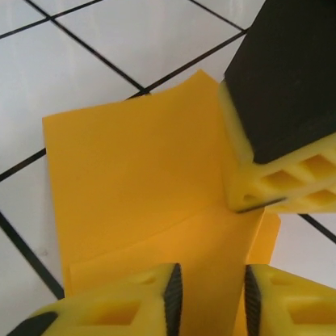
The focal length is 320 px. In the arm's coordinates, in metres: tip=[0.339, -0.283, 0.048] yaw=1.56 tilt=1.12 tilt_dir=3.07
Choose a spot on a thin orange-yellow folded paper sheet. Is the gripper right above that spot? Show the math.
Thin orange-yellow folded paper sheet: pixel (133, 178)
Spot straight below the gripper: (202, 305)
Gap right in the picture ~ -0.034 m
Gap up in the picture ~ 0.058 m
Picture right, in the arm's axes = (cos(yaw), sin(yaw)) = (cos(1.56), sin(1.56)) = (0.011, 1.000)
Picture up, in the arm's axes = (-sin(yaw), cos(yaw)) = (-1.000, 0.011)
Move = gap right * picture right + gap up * picture up = -0.034 * (0.011, 1.000) + 0.058 * (-1.000, 0.011) = (-0.058, -0.033) m
Goal = tip + move = (0.339, -0.283) + (-0.058, -0.033) = (0.281, -0.316) m
Distance to move = sqrt((-0.058)**2 + (-0.033)**2) = 0.067 m
Lined up (within 0.02 m)? 0.067 >= 0.02, so no
